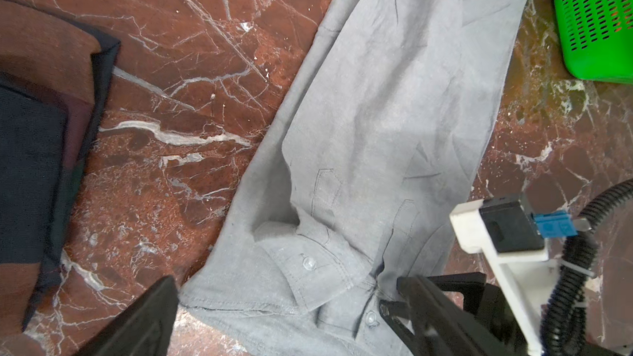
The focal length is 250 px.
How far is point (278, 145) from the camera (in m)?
0.247
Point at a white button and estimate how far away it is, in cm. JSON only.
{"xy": [370, 320], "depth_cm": 24.5}
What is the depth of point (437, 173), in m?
0.289
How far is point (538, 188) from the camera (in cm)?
35.3
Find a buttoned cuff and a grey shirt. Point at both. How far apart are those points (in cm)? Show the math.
Buttoned cuff: at (321, 265), depth ≈ 21.8 cm
Grey shirt: at (358, 177), depth ≈ 26.2 cm
Difference across the image ≈ 8.2 cm
Depth difference = 26.2 - 21.8 = 4.4 cm
Total distance = sqrt(difference across the image^2 + depth difference^2) = sqrt(8.2^2 + 4.4^2) = 9.3 cm
